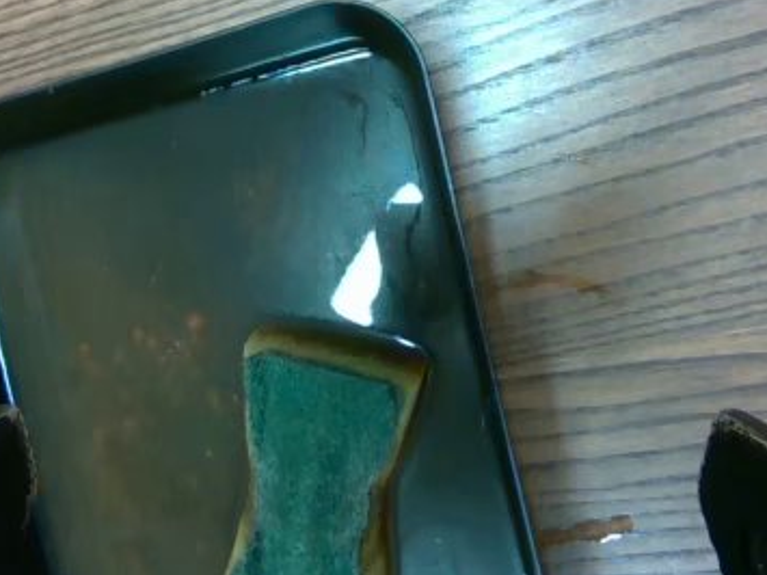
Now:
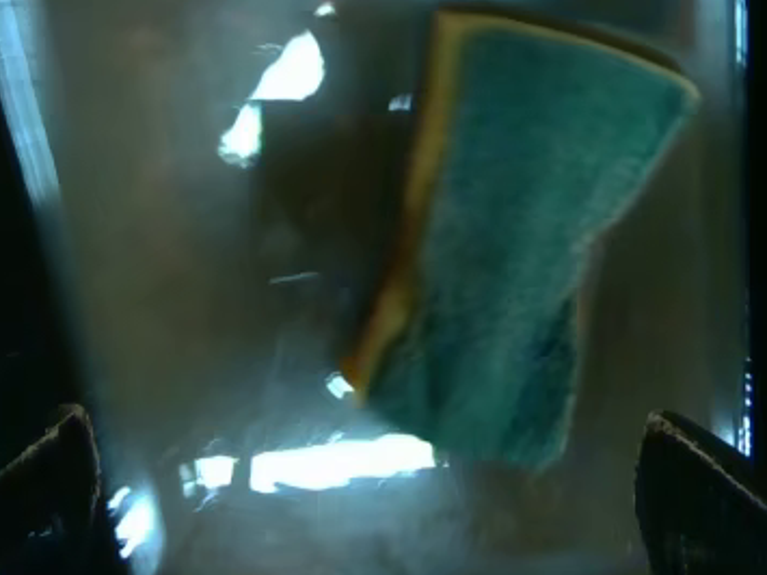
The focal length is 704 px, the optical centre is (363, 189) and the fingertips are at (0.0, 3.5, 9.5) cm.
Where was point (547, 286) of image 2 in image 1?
[328, 530]
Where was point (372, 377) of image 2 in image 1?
out of view
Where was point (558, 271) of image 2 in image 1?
[334, 518]
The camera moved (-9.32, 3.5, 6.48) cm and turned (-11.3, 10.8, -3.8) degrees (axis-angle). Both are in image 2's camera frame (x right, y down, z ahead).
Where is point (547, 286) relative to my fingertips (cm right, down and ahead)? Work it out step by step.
In image 1: (328, 530)
Lens distortion: small
Without the rotation = (328, 530) rotated by (11.3, -10.8, 3.8) degrees = (182, 371)
Parallax in x = 182 - 547 = -365 px
Pixels from centre = 182 - 363 = -181 px
Depth = (focal length × move right - pixels from centre × move ahead) / parallax = (704 × (-9.32) - (-181) × 6.48) / (-365) = (-6561.28 - (-1172.88)) / (-365) = -5388.4 / (-365) = 14.8 cm
Right of the camera = (x - centre x) × depth / focal length = (547 - 363) × 14.8 / 704 = 3.9 cm
Down from the camera = (y - centre y) × depth / focal length = (286 - 189) × 14.8 / 704 = 2.0 cm
Offset = (right, down, depth) - fingertips = (3.9, 2.0, 14.8) - (0.0, 3.5, 9.5) = (3.9, -1.5, 5.3) cm
Between the fingers? no
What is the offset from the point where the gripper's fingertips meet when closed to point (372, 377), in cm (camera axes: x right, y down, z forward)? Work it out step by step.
In image 1: out of view, so can't triangulate
Depth by eye ≈ 16.8 cm
Right of the camera = (x - centre x) × depth / focal length = (372 - 363) × 16.8 / 704 = 0.2 cm
Down from the camera = (y - centre y) × depth / focal length = (377 - 189) × 16.8 / 704 = 4.5 cm
Offset = (right, down, depth) - fingertips = (0.2, 4.5, 16.8) - (0.0, 3.5, 9.5) = (0.2, 1.0, 7.3) cm
Between the fingers? no
